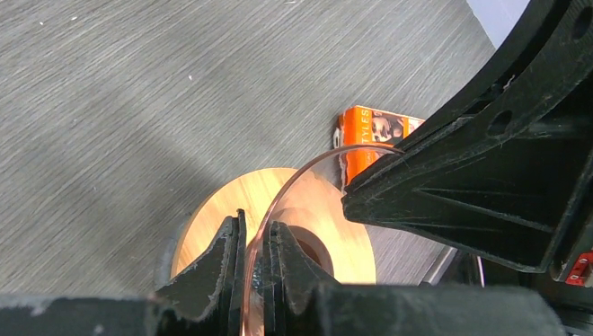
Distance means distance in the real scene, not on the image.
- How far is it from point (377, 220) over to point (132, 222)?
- approx. 17.8 centimetres
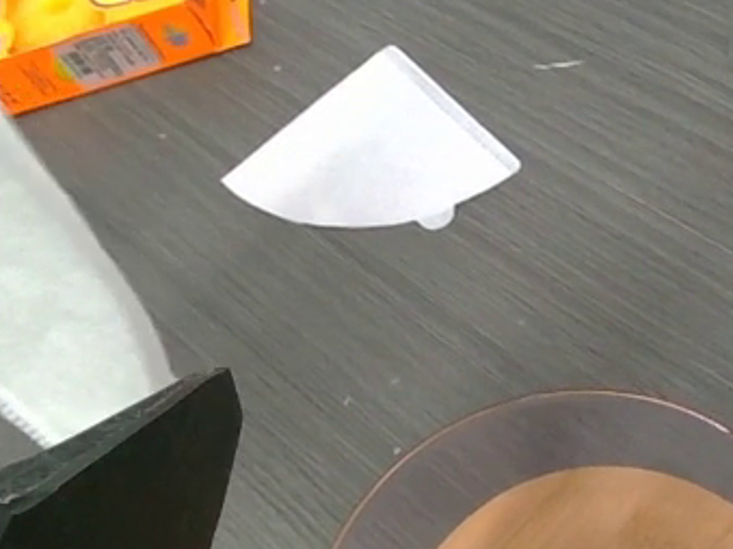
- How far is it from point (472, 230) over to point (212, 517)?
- approx. 31.5 centimetres
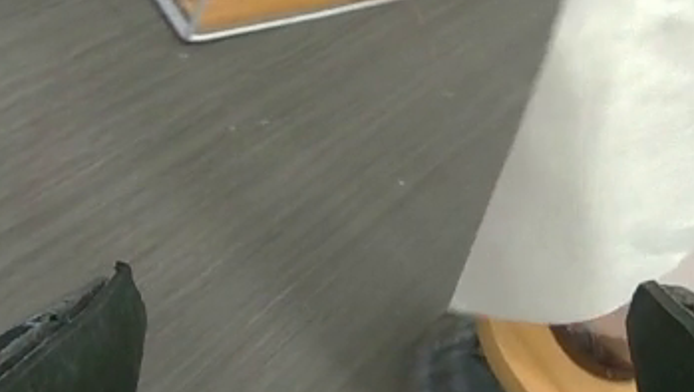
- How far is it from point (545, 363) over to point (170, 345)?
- approx. 18.1 centimetres
